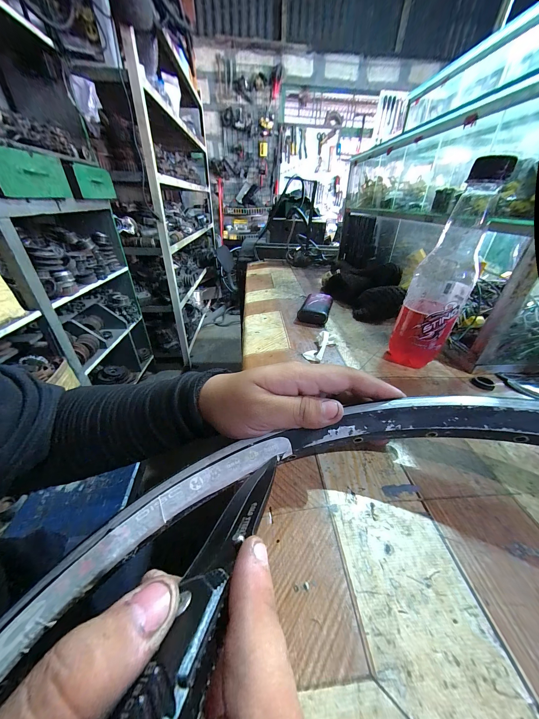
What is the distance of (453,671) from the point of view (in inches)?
4.03

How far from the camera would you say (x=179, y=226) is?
1724 mm

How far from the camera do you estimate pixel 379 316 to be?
400 millimetres

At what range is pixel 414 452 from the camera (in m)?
0.193

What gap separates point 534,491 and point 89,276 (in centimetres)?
135.4

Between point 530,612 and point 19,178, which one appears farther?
point 19,178

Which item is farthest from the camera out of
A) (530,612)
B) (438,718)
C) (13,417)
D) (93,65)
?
(93,65)

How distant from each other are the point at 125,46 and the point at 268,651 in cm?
187.5

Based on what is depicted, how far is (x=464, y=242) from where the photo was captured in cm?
25.1

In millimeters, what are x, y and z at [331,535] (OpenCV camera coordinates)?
(36, 102, 143)

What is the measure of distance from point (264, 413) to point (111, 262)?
1.437m

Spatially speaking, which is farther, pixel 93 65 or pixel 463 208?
pixel 93 65

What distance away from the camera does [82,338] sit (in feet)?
3.417

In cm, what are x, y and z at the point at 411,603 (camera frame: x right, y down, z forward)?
(6.9, 11.8, 11.9)

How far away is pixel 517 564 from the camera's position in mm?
135

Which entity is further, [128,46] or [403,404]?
[128,46]

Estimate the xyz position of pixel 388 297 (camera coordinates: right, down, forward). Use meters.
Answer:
(0.195, -0.102, 0.402)

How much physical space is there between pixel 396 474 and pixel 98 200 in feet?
4.614

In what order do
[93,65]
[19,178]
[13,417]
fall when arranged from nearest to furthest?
[13,417]
[19,178]
[93,65]

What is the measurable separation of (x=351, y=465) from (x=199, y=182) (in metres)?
2.307

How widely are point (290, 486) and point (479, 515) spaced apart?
4.67 inches

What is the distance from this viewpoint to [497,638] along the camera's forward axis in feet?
0.364

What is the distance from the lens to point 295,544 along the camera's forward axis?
0.141m
